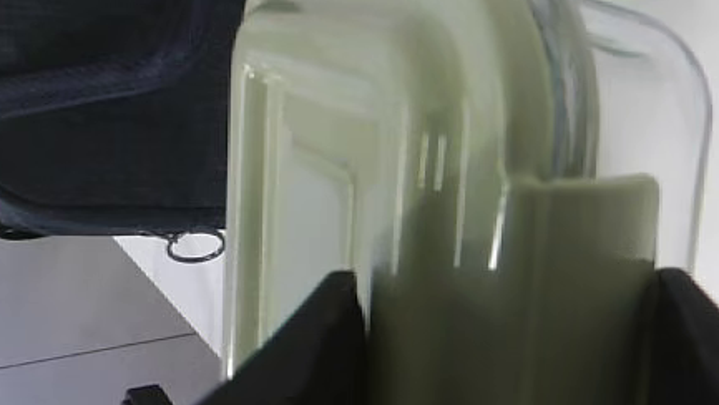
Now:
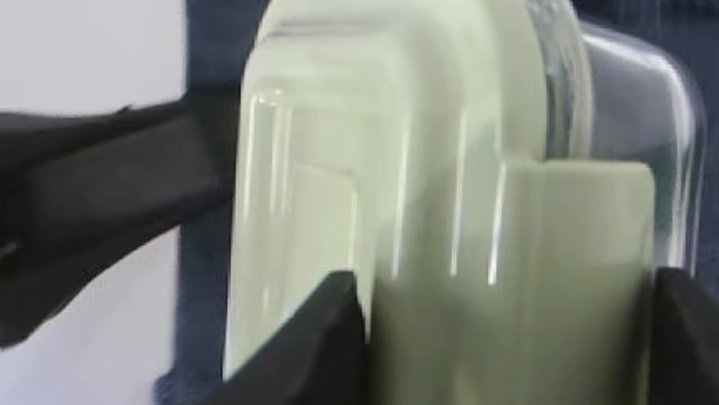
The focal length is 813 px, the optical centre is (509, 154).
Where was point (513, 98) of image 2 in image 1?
moved
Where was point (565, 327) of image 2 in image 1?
moved
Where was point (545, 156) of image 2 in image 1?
moved
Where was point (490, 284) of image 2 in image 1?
moved
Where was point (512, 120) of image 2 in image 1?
moved
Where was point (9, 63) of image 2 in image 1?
out of view
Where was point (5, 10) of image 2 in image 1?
out of view
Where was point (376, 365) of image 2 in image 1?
on the gripper
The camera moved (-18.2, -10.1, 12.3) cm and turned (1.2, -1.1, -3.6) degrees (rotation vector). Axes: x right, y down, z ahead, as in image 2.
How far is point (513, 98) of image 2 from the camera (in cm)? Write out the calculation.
Match in image 1: it moved, so can't triangulate
Estimated depth ≈ 9.7 cm
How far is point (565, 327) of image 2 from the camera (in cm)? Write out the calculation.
Match in image 1: it moved, so can't triangulate
Estimated depth ≈ 10.0 cm
